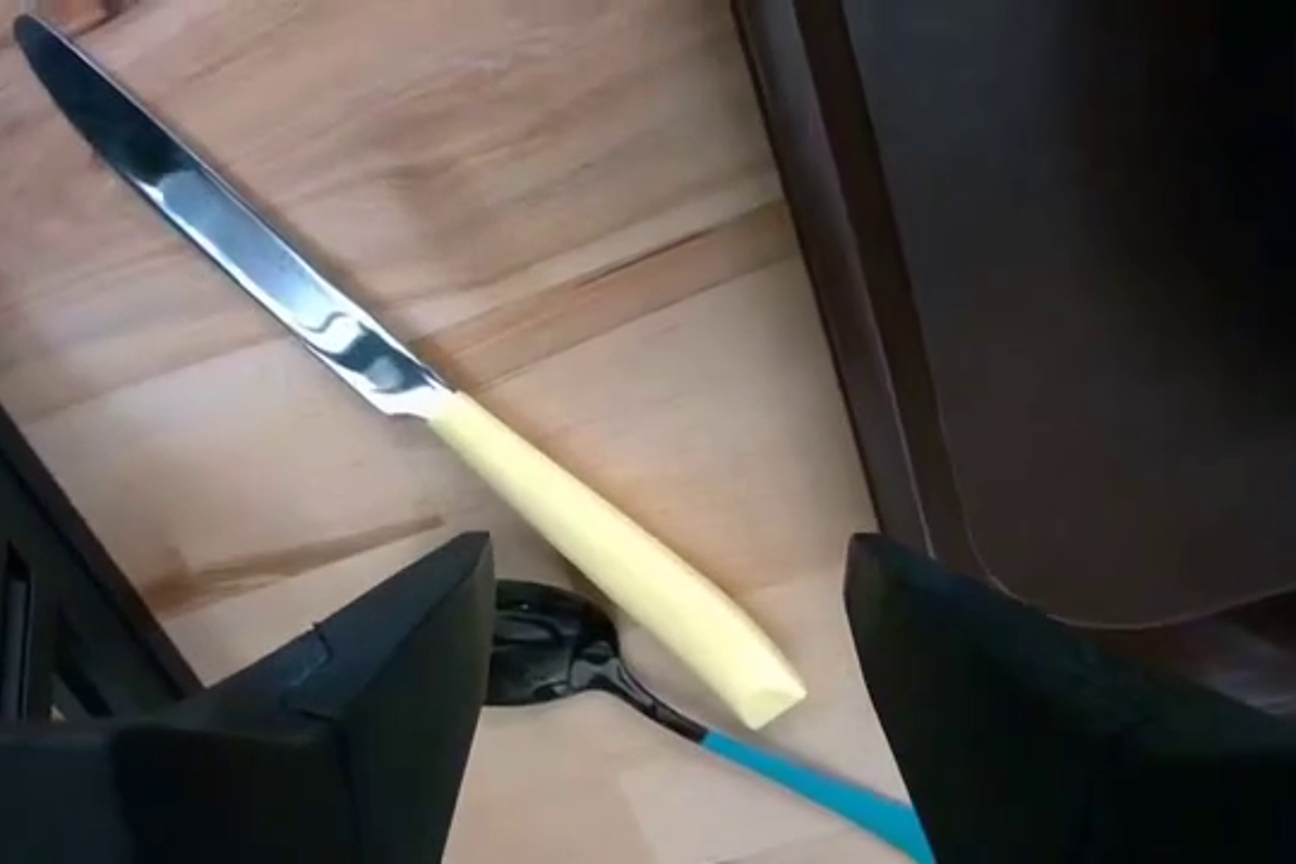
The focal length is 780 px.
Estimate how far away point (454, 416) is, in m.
0.17
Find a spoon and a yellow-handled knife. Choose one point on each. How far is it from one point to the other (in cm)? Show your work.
Spoon: pixel (553, 661), depth ≈ 19.6 cm
Yellow-handled knife: pixel (644, 577), depth ≈ 18.6 cm
Difference across the image ≈ 3.2 cm
Depth difference = 19.6 - 18.6 = 1.0 cm
Straight-line distance = sqrt(difference across the image^2 + depth difference^2) = sqrt(3.2^2 + 1.0^2) = 3.4 cm
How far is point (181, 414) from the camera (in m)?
0.18
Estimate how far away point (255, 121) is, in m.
0.15
